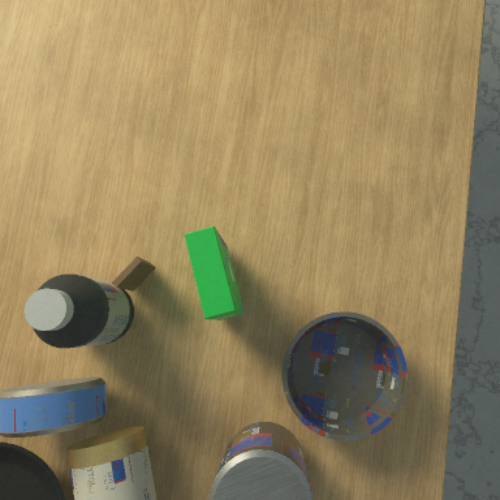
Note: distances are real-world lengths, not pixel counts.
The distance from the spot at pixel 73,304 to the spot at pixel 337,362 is 23.8 cm.
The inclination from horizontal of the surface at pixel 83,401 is 56 degrees.
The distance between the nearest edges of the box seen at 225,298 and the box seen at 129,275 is 4.8 cm.
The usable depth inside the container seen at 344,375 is 4.0 cm.
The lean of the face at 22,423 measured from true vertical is 83 degrees.
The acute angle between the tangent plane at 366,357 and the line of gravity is 90 degrees.
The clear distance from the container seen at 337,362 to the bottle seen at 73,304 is 14.7 cm.
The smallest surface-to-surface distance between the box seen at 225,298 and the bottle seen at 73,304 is 7.7 cm.
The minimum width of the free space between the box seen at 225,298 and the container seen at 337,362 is 5.0 cm.
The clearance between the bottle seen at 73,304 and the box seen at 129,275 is 0.5 cm.
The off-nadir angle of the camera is 9 degrees.
